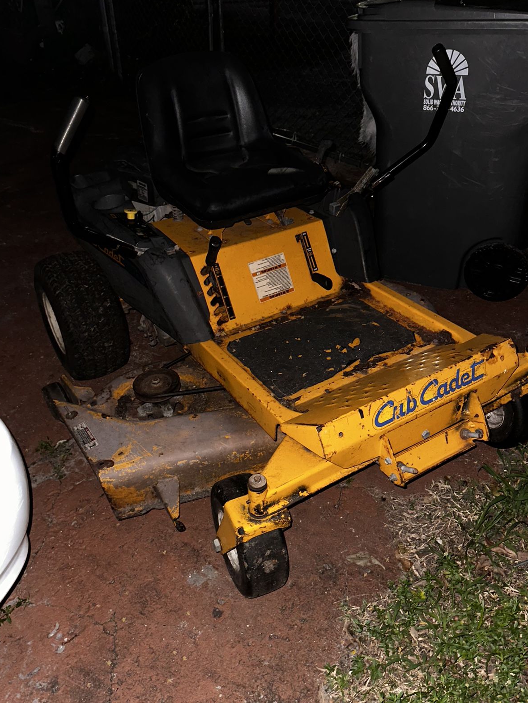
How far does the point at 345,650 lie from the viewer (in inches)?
86.7

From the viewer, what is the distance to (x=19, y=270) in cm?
462

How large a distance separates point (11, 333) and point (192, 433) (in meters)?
1.96

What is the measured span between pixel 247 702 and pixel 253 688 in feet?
0.17

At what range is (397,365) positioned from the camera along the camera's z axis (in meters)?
2.60

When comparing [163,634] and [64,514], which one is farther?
[64,514]

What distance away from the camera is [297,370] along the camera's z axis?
2708 millimetres

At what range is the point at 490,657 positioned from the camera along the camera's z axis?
2.14 meters

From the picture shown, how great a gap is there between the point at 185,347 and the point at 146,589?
1.11 m

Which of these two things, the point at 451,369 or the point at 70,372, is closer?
the point at 451,369

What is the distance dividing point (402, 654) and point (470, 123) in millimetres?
2679

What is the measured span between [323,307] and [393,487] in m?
0.93

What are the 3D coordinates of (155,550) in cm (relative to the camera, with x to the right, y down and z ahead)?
(-44, 81, 259)

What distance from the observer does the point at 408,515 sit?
2.70m

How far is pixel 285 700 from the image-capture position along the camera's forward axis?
207 centimetres

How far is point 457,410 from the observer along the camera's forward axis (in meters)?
2.44

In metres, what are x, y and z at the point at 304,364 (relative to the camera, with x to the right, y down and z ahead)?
(0.18, 0.06, 2.74)

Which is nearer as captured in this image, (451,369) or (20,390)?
(451,369)

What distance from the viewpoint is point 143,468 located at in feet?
7.83

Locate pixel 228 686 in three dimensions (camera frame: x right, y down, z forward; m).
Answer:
(-0.12, 1.12, 2.12)

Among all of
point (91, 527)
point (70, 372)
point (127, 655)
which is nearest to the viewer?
point (127, 655)

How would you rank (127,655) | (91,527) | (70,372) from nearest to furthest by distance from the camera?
(127,655) → (91,527) → (70,372)

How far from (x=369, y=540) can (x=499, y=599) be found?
1.73ft
